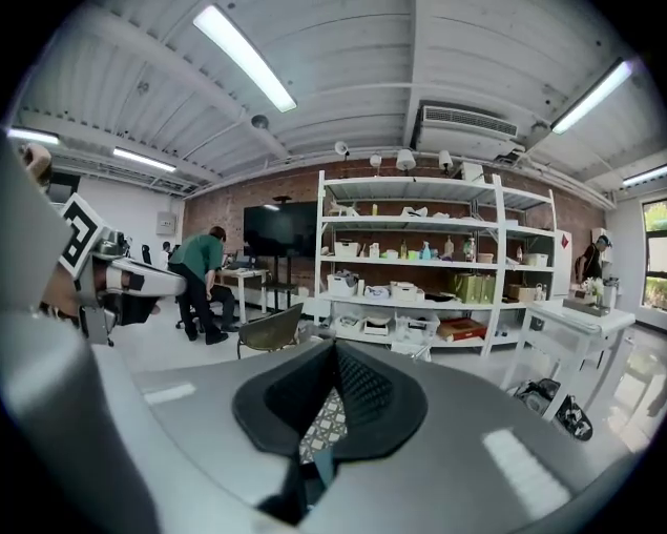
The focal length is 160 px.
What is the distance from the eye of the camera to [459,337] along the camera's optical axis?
4.429 feet

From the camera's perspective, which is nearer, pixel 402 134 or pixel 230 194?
pixel 402 134

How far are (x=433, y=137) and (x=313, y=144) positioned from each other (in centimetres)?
179.2

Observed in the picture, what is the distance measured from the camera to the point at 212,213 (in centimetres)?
294.9

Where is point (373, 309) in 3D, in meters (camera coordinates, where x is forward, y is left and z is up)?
(2.091, -0.545, -0.584)

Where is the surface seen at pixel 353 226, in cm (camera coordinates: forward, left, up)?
(201.5, -26.0, 52.9)

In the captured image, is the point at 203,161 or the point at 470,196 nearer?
the point at 470,196

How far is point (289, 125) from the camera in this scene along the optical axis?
5.685 feet

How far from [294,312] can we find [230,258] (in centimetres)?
225.5

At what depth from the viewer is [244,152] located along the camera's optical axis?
2.257 m

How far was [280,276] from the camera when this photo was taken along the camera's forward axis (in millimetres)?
2482

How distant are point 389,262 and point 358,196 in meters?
1.035

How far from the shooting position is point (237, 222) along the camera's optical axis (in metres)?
2.728

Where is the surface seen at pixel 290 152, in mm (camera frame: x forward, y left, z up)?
(2402, 774, 2029)

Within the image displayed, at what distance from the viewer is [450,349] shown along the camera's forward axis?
144.4 cm

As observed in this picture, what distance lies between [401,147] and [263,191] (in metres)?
2.365

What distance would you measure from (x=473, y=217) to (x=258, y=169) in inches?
141.91

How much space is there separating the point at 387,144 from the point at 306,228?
1.907 meters

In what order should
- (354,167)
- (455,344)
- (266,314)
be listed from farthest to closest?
(266,314)
(354,167)
(455,344)

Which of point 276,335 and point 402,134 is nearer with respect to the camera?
point 276,335

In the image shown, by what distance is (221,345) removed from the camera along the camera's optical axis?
1456 mm

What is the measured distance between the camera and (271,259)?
8.238 ft

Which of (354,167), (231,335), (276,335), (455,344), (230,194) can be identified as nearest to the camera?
(276,335)
